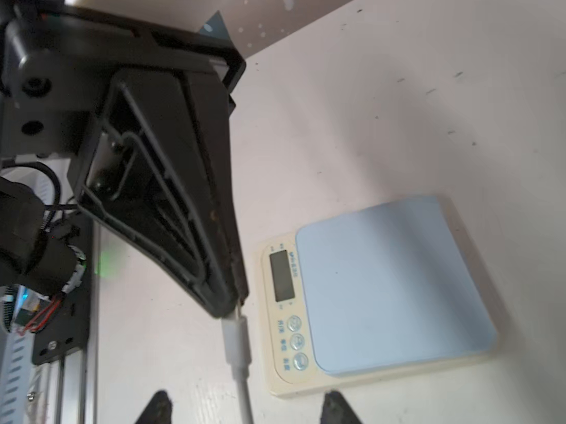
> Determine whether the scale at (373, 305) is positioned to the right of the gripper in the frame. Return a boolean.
true
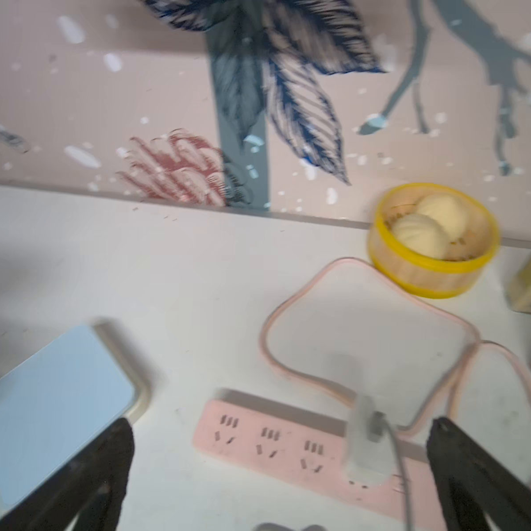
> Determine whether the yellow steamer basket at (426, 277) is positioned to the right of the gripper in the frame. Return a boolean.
true
